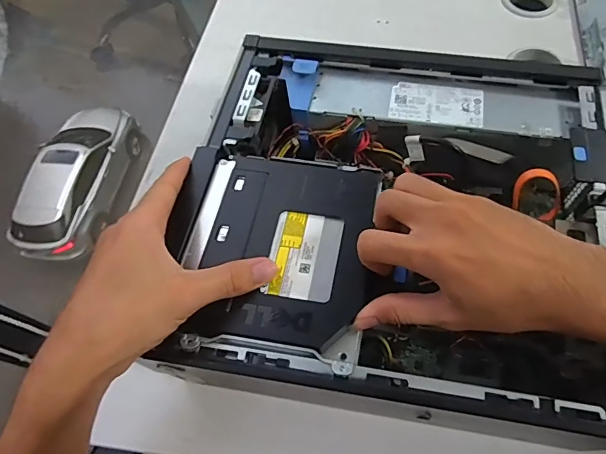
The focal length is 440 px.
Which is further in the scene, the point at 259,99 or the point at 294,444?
the point at 259,99

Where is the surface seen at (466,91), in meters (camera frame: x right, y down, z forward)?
(0.141, -0.117, 0.365)

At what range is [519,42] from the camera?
49.5 centimetres

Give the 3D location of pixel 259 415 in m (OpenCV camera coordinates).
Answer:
(-0.032, 0.143, 0.335)

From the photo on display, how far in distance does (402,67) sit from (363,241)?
0.648 ft

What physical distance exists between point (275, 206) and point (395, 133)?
0.128m

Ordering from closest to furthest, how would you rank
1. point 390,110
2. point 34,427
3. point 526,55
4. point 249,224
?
point 34,427 → point 249,224 → point 390,110 → point 526,55

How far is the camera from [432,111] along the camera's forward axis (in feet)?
1.184

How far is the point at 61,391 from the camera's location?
0.756 ft

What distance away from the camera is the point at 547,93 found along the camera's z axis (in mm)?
357

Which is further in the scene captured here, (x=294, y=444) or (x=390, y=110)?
(x=390, y=110)

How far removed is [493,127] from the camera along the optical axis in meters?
0.346

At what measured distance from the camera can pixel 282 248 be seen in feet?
1.003

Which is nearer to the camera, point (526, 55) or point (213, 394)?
point (213, 394)

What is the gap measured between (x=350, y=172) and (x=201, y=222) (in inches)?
4.57

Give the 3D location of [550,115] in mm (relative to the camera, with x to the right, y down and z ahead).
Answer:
(204, -92, 346)

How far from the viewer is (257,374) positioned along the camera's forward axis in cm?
26.7

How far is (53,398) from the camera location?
0.229 meters

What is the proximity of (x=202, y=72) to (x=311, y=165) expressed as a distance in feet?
0.864

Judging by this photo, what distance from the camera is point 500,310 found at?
235 mm

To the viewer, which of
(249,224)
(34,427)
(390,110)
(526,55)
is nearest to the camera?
(34,427)

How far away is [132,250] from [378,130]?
0.727 ft

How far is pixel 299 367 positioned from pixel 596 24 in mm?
515
